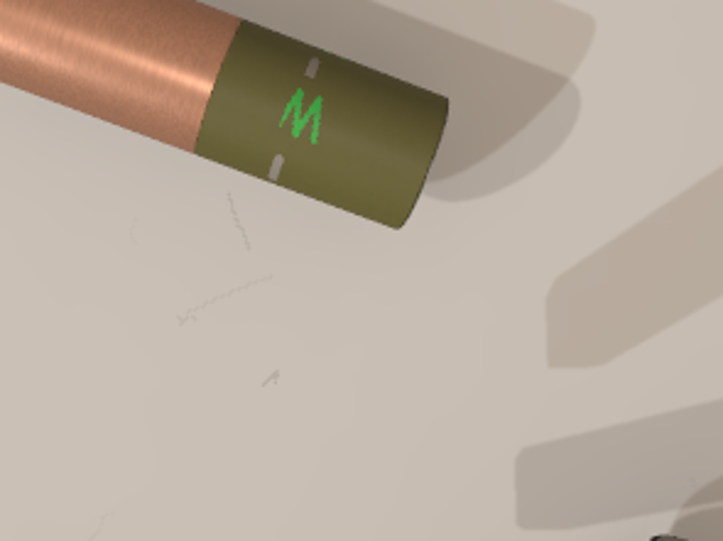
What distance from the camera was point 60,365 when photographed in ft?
0.437

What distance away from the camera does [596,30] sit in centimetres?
12.5

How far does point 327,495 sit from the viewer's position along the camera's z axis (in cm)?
13.7

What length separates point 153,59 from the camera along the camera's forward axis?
111 millimetres

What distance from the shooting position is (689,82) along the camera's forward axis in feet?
0.413

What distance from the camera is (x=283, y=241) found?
0.426 ft

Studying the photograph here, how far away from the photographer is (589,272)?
0.131 m

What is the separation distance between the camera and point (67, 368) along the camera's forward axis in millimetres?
133

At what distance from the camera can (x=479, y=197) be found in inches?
5.07
